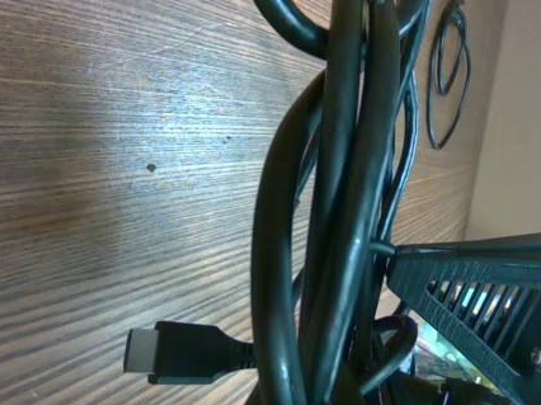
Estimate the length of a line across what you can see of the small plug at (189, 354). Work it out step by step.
Actual span ~ 2.0 cm
Edges: (189, 324), (189, 384)
Apparent span = 384 - 324 = 60 px
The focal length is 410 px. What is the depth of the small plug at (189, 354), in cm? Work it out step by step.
Depth = focal length * actual span / apparent span = 410 * 2.0 / 60 = 13.7 cm
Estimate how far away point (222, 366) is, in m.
0.141
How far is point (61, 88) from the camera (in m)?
0.145
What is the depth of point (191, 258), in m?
0.216
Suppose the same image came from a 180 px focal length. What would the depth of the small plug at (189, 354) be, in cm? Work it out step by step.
Depth = focal length * actual span / apparent span = 180 * 2.0 / 60 = 6.0 cm
